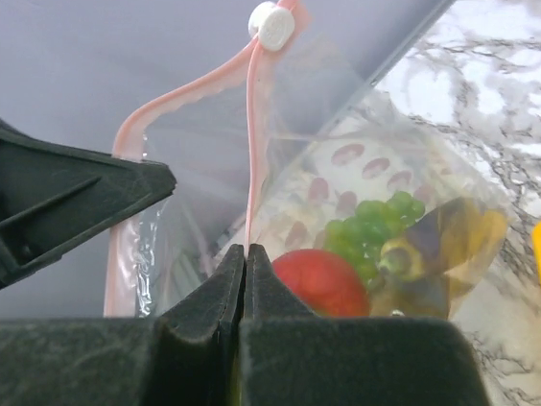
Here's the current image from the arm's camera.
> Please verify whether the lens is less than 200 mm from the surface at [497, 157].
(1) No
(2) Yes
(1)
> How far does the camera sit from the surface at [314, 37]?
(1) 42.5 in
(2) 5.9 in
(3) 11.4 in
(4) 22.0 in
(4)
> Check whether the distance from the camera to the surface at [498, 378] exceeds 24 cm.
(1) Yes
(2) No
(1)
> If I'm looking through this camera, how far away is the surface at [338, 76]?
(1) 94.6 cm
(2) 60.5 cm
(2)
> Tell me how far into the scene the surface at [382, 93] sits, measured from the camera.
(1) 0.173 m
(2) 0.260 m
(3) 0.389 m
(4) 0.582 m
(4)
